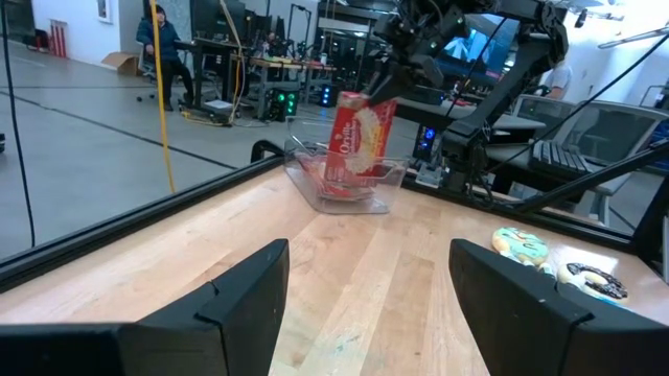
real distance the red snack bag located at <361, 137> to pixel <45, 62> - 23.0ft
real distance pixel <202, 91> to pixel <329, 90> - 6.3ft
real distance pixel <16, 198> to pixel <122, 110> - 8.1ft
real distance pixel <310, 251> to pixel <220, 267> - 0.4ft
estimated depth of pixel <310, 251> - 1.4ft
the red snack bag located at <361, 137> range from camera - 1.8ft
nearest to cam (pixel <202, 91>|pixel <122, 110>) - pixel <122, 110>
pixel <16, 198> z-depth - 6.5ft
